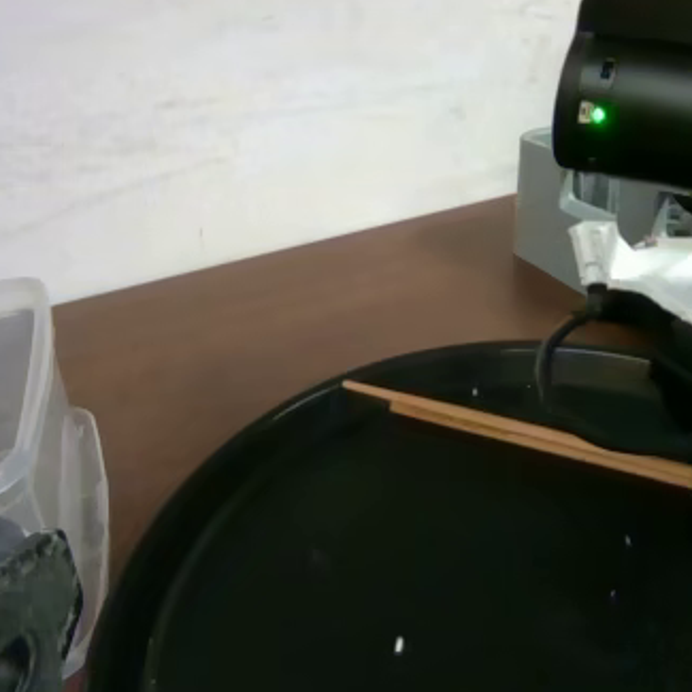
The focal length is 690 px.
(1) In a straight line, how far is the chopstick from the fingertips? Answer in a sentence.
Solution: Measured from the fingertips, the chopstick is 11.9 in away.
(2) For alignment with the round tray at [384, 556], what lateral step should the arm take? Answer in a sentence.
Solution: The side-to-side move that centers the gripper on the round tray is 0.6 in left.
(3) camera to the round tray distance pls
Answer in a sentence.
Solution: The depth of the round tray is 12.4 in.
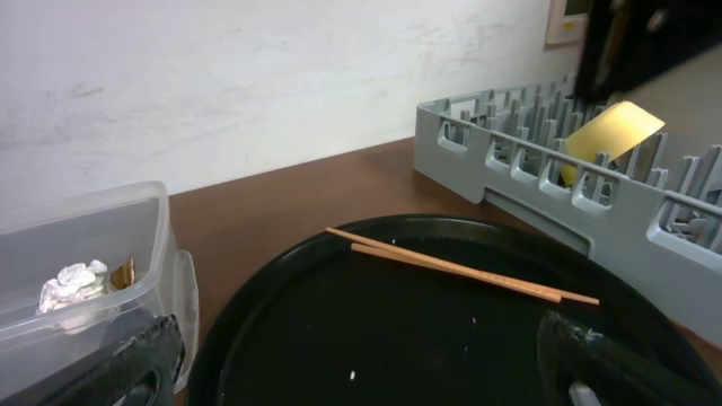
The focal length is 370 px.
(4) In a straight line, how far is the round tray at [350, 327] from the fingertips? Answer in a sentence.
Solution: Measured from the fingertips, the round tray is 9.2 in away.
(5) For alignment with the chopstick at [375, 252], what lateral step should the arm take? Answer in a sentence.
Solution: The side-to-side move that centers the gripper on the chopstick at [375, 252] is 0.6 in right.
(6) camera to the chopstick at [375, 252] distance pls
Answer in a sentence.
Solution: The depth of the chopstick at [375, 252] is 15.5 in.
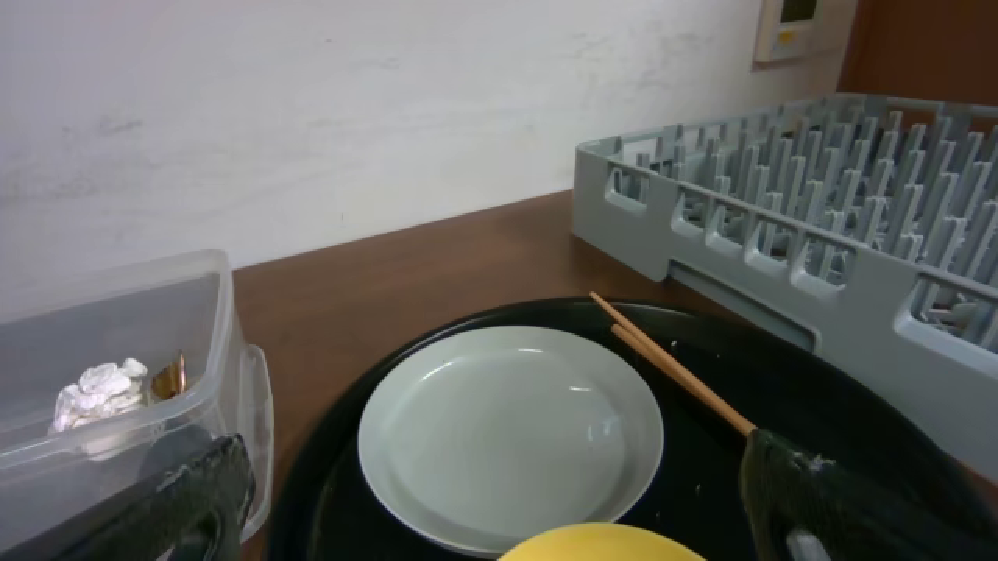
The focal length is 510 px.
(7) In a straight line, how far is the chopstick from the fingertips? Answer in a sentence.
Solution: Measured from the fingertips, the chopstick is 12.7 in away.
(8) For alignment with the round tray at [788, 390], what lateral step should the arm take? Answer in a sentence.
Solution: The side-to-side move that centers the gripper on the round tray is 7.9 in right.
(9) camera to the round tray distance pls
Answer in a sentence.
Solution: The depth of the round tray is 13.7 in.
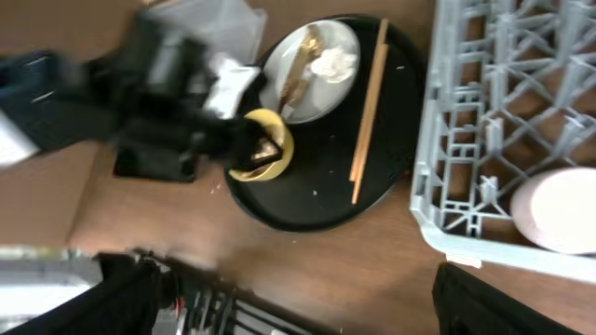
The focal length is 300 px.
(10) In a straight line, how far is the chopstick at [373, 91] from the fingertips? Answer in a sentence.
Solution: Measured from the fingertips, the chopstick at [373, 91] is 15.1 in away.
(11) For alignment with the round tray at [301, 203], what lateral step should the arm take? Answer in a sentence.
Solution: The side-to-side move that centers the gripper on the round tray is 0.3 in right.
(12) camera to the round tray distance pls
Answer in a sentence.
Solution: The depth of the round tray is 18.1 in.
